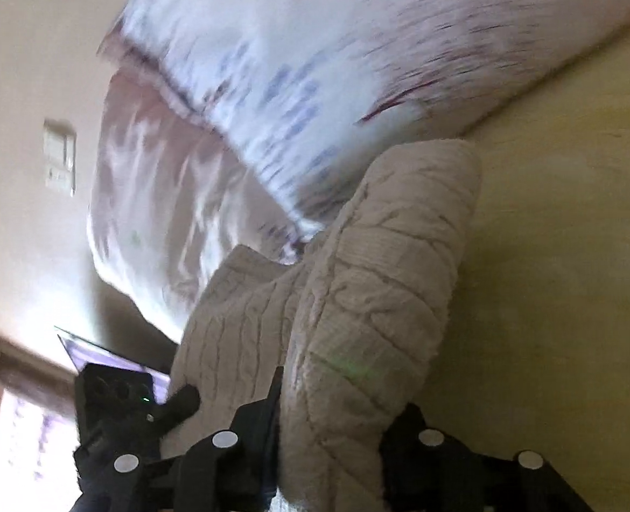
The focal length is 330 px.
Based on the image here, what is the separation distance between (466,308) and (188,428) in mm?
181

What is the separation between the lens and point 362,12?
15.6 cm

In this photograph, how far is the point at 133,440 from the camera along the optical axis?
173 millimetres

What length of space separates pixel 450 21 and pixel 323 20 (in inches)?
3.01

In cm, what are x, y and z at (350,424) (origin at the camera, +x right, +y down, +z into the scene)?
(0.9, 4.4, 7.8)

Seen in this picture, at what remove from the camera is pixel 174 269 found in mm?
455

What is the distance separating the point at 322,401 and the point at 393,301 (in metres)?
0.03

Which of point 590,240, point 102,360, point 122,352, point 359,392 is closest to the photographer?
point 359,392

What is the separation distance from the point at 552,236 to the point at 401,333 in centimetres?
10.2

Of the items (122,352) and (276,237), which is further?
(122,352)

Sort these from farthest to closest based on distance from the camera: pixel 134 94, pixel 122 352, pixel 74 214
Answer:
1. pixel 122 352
2. pixel 74 214
3. pixel 134 94

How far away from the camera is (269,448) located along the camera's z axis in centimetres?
7.7

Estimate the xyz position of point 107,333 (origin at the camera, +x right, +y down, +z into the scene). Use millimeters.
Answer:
(-869, 296, 1158)

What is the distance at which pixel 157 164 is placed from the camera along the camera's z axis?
36.2cm

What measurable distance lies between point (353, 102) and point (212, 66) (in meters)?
0.14

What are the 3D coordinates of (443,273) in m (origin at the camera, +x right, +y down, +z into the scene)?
(0.037, 0.004, 0.089)

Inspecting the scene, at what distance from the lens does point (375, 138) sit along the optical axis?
217 millimetres

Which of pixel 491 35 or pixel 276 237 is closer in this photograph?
pixel 491 35

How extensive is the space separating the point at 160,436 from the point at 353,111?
25.7cm

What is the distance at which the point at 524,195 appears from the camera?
0.488 feet

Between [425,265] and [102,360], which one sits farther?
[102,360]

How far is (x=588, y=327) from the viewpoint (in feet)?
0.31

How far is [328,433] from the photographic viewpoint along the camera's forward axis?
7.6cm
